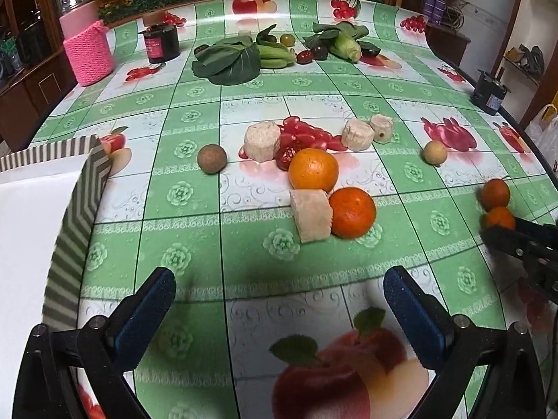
(1) If a sideways scanning beam hits the brown round fruit at (211, 158) after the pink knit-covered jar, is it travelling toward the right or left?
A: left
B: right
Solution: B
(2) If the aim is to nudge the brown round fruit at (211, 158) so it ends up further from the pink knit-covered jar, should the gripper contact the brown round fruit at (211, 158) on its left or right side from the camera's perspective?
A: right
B: left
Solution: B
(3) In a re-render with exponential distance fog, which would show stronger contrast, the brown round fruit at (211, 158) or the pink knit-covered jar?
A: the brown round fruit
B: the pink knit-covered jar
Solution: A
